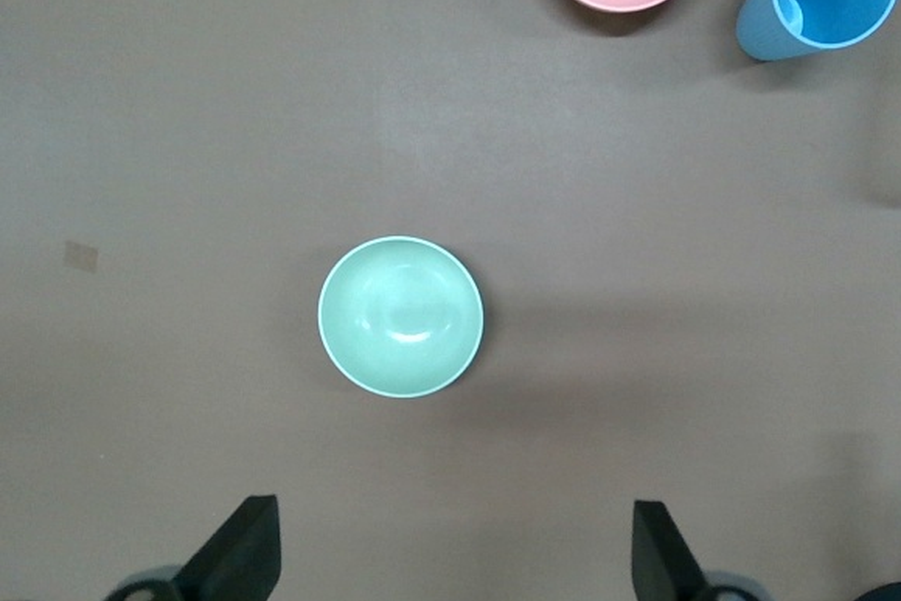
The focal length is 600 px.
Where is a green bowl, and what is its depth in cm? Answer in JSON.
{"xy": [398, 306], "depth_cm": 53.6}
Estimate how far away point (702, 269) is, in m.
0.528
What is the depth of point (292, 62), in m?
0.508
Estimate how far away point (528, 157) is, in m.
0.517
